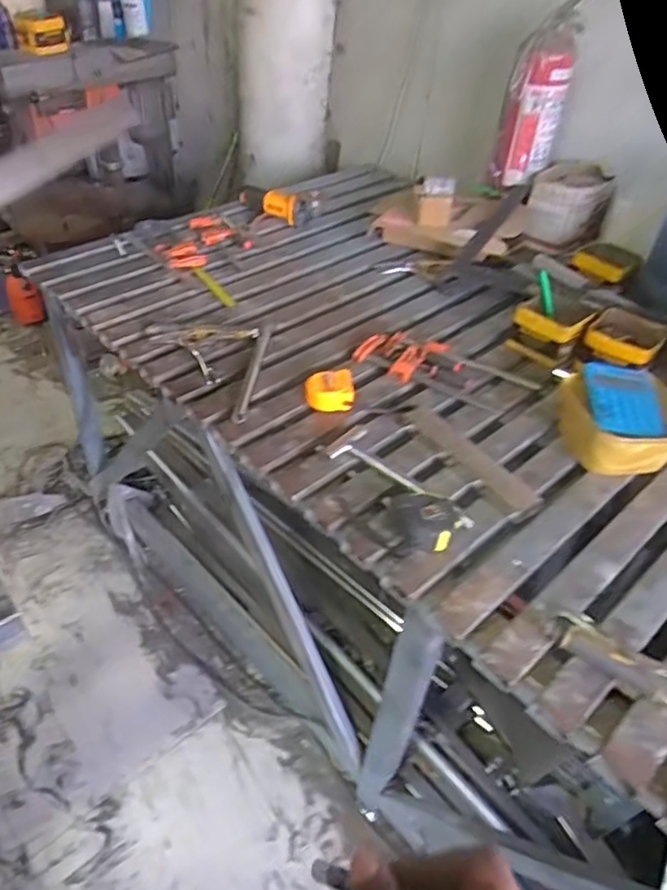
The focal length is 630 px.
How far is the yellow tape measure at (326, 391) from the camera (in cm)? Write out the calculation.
Edges: (304, 391), (355, 392)
Physical size ≈ 9.0 cm
Size in the image = sqrt((355 - 304)^2 + (392 - 391)^2) = 51 px
Distance from the camera = focal length * physical size / size in the image = 630 * 9.0 / 51 = 111.2 cm
